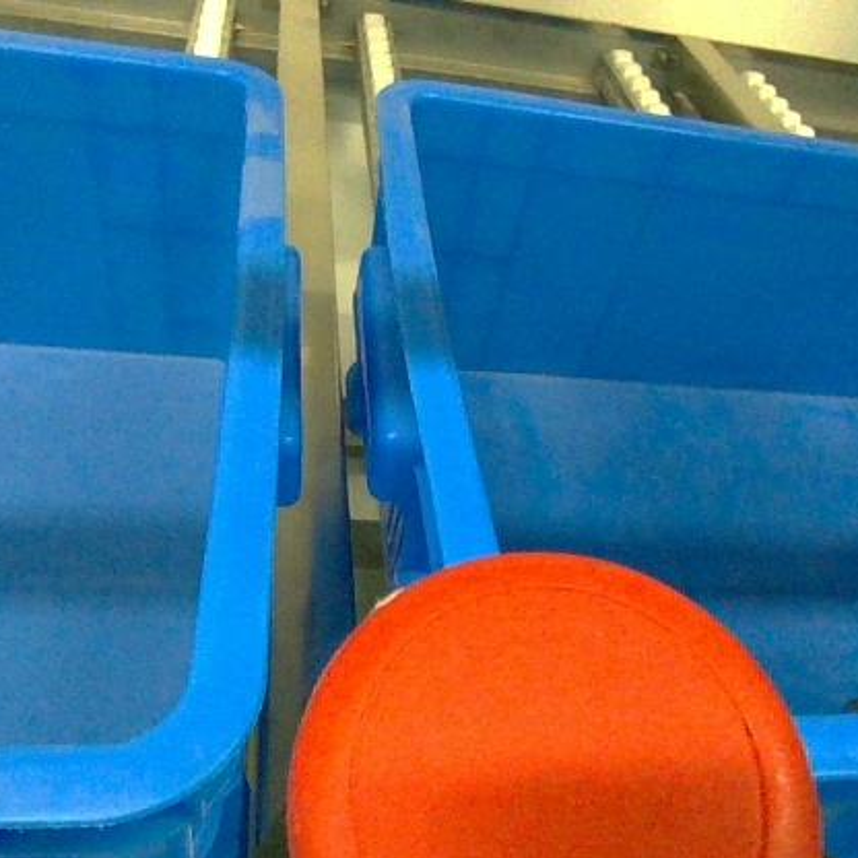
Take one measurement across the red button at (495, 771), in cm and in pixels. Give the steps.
Real size ≈ 3.9 cm
Edges: (291, 771), (811, 771)
Apparent size = 811 - 291 = 520 px
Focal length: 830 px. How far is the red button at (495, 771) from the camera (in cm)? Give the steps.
Depth = focal length × real size / apparent size = 830 × 3.9 / 520 = 6.2 cm
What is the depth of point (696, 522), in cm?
45.0
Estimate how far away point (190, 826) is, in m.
0.18
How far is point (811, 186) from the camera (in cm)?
41.1
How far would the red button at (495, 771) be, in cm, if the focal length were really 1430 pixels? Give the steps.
Depth = focal length × real size / apparent size = 1430 × 3.9 / 520 = 10.7 cm
